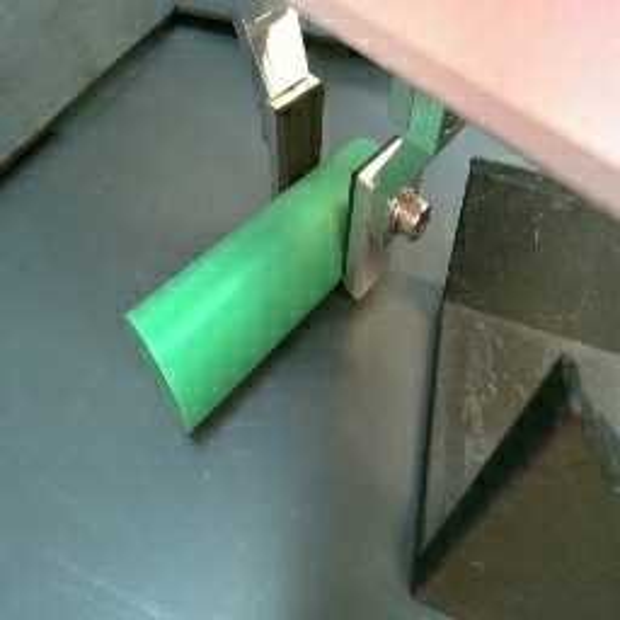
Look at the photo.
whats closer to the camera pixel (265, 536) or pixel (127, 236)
pixel (265, 536)
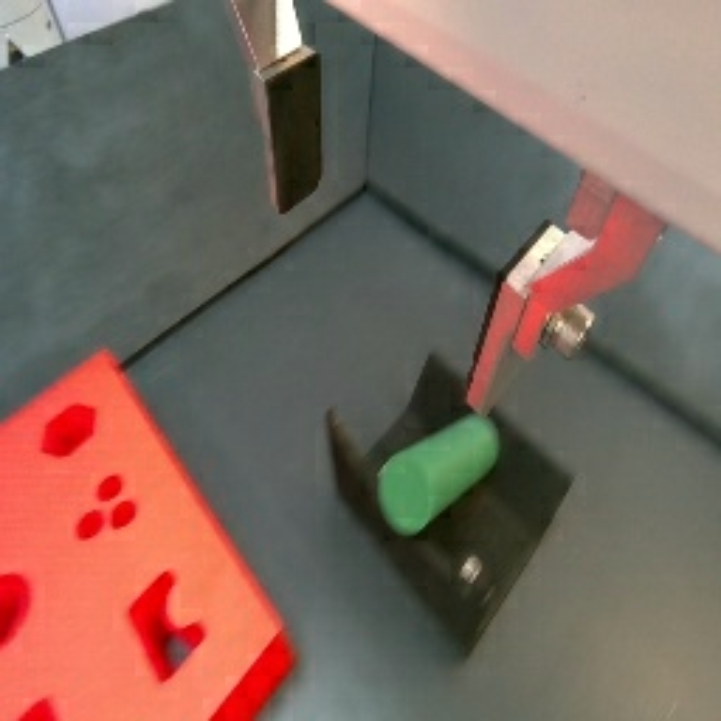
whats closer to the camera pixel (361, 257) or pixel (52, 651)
pixel (52, 651)
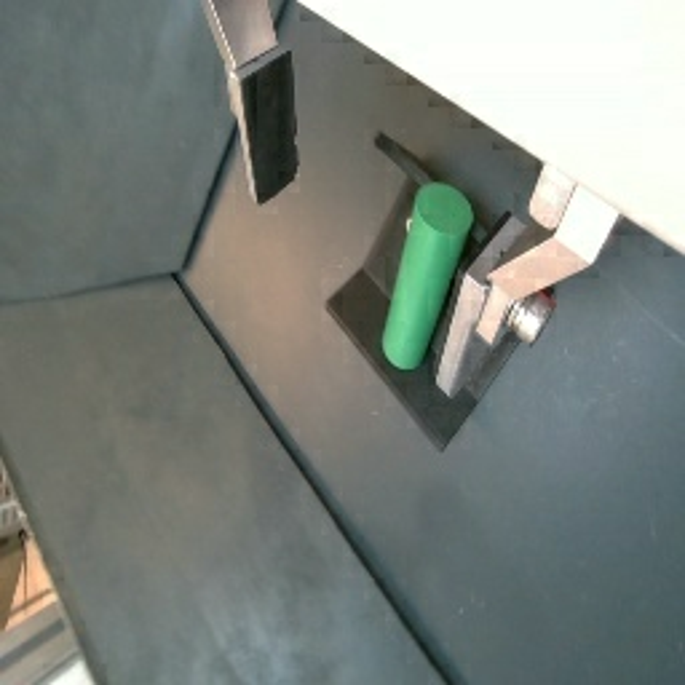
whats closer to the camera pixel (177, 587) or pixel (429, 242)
pixel (429, 242)
